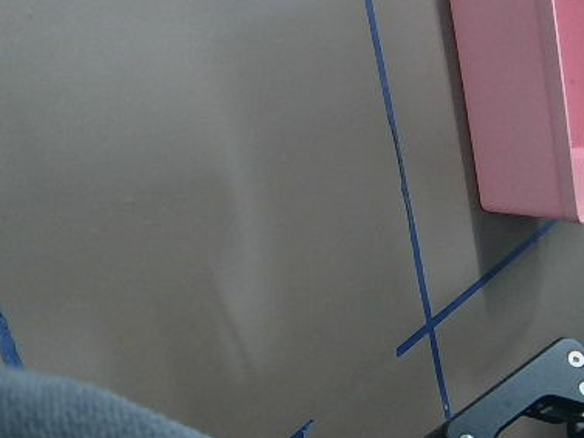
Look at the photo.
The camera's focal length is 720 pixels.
Q: In this picture, how far from the camera is the surface at column 5, row 342?
A: 39.2 centimetres.
Q: camera to the surface at column 355, row 321 distance pls
A: 62.5 centimetres.
Q: Which is closest to the camera between the surface at column 20, row 432 and the surface at column 450, row 231?
A: The surface at column 20, row 432.
